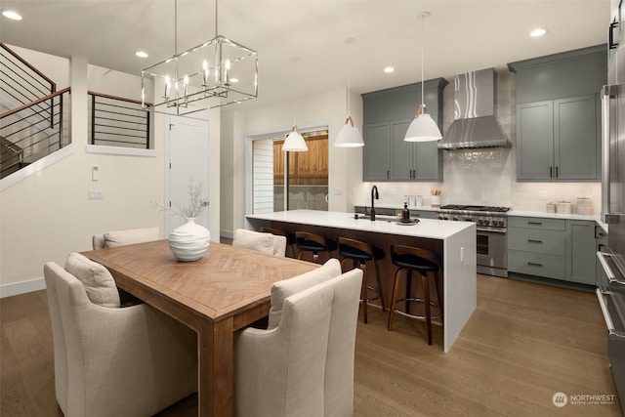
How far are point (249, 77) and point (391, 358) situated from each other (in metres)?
4.38

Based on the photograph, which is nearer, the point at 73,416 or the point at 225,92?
the point at 73,416

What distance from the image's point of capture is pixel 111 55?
4277mm

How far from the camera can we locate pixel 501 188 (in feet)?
16.3

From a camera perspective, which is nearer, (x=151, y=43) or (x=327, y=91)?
(x=151, y=43)

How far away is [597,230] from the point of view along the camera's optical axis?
3730mm

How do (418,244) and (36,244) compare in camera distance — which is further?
(36,244)

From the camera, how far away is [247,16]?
3.27 m

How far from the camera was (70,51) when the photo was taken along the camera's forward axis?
4156mm

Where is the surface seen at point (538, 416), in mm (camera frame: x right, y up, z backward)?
(1272, -1170, -1851)

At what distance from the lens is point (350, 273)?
1.62 meters

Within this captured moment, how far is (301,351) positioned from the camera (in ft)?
4.52

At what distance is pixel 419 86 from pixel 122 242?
15.6 ft

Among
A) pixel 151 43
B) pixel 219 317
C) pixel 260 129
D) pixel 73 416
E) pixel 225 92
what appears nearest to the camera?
pixel 219 317

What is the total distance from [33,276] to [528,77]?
6.84 meters

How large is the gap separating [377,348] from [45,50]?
5.19m

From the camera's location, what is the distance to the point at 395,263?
9.20 feet

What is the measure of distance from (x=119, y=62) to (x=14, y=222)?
2422 millimetres

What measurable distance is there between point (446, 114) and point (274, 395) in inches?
206

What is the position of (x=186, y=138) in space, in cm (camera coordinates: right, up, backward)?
(-209, 116, -544)

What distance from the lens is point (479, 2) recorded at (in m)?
3.02

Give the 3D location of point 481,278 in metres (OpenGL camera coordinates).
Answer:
(2.30, -0.95, -4.46)

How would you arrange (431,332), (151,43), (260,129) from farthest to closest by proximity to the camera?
(260,129), (151,43), (431,332)
